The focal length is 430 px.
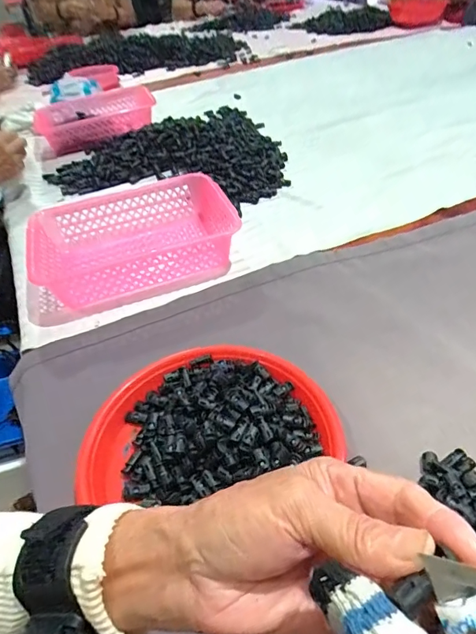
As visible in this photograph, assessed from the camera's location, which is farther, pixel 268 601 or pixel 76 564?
pixel 76 564

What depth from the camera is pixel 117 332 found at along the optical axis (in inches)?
23.68

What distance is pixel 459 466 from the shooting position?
16.05 inches

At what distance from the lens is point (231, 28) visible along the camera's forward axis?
2.071m

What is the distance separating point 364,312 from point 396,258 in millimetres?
129

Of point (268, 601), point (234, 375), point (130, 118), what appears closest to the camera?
point (268, 601)

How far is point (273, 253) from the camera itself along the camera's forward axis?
2.251 ft

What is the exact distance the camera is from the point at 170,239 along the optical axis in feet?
2.641

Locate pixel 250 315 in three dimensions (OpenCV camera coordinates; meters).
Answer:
(0.017, -0.002, 0.605)

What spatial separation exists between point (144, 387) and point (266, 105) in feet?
3.575

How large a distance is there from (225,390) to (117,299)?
27.5 cm

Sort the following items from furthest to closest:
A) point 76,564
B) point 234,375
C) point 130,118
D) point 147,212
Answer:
point 130,118 > point 147,212 > point 234,375 > point 76,564

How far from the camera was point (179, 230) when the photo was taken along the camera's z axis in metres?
0.805

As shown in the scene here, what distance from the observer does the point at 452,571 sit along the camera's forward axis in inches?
5.63

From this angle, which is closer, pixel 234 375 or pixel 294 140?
pixel 234 375

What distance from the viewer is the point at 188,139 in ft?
3.172

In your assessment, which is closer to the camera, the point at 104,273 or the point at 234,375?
the point at 234,375

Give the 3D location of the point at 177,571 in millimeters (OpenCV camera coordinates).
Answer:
(-26, 111, 190)

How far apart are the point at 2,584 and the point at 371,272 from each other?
0.558 m

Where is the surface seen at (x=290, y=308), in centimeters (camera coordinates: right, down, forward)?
(7.4, -1.3, 60.9)

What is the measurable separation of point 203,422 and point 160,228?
1.517ft

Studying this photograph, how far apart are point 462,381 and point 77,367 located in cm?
47.8

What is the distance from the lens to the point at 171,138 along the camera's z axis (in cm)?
100.1
